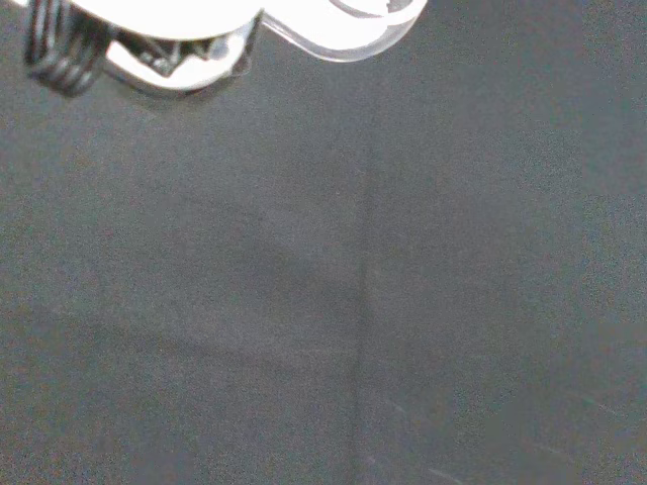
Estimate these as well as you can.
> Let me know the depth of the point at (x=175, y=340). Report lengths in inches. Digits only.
10
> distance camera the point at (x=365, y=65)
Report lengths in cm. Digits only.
38
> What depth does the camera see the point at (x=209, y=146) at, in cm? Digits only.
31
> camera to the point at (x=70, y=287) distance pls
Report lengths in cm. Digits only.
26
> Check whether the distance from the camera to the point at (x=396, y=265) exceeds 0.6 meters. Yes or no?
No
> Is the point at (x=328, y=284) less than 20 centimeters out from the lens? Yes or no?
No
